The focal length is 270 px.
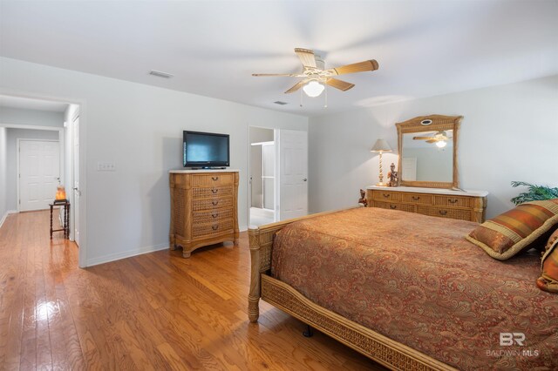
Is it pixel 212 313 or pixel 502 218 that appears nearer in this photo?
pixel 502 218

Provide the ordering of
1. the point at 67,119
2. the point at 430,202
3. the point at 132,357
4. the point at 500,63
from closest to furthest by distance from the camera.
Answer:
the point at 132,357, the point at 500,63, the point at 430,202, the point at 67,119

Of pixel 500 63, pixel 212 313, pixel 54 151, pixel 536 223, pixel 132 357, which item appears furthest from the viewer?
pixel 54 151

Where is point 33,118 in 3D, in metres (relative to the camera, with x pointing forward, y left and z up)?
(5.57, 5.06, 1.38)

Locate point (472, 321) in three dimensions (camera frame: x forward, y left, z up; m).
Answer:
(1.17, -0.83, -0.59)

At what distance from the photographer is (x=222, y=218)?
399cm

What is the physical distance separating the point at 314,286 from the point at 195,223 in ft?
7.69

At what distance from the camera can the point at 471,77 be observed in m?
3.31

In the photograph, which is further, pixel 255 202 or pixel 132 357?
pixel 255 202

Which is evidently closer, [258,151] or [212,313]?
[212,313]

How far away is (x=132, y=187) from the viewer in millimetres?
3648

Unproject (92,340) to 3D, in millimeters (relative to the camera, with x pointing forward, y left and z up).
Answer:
(1898, 1309, -1094)

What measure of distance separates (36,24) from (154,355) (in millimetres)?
2636

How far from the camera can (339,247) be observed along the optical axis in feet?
5.56

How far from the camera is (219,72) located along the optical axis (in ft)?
10.3

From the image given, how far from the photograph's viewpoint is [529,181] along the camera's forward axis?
3.46m

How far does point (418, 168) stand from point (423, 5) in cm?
304

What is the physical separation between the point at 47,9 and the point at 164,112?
6.46 feet

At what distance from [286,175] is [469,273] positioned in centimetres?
435

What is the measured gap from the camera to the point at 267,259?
212 cm

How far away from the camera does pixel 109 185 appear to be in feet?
11.3

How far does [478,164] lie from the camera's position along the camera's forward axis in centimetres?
388

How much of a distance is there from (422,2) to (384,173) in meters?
3.35
